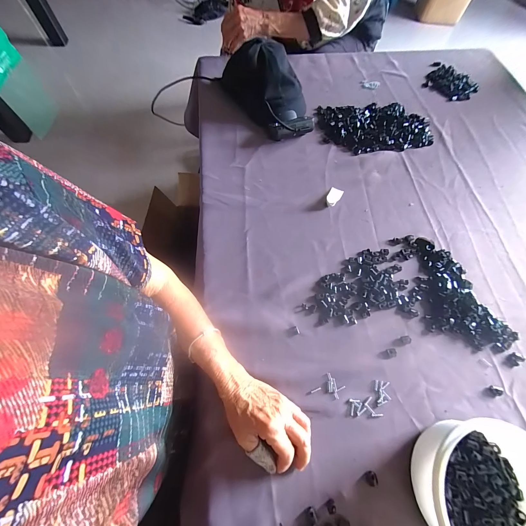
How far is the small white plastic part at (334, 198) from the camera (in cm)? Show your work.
Edge pixels: (337, 188), (327, 206)
Physical size: about 4.3 cm
Size in pixels = sqrt((337 - 327)^2 + (206 - 188)^2) = 21 px
Focal length: about 240 px
Distance from the camera = focal length * physical size / size in pixels = 240 * 4.3 / 21 = 49.1 cm
